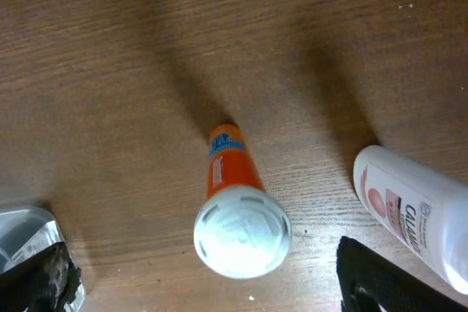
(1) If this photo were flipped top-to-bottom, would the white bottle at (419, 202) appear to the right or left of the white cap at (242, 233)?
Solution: right
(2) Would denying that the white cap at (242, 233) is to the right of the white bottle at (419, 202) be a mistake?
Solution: no
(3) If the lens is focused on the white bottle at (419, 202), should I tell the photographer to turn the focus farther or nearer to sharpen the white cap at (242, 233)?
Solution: nearer
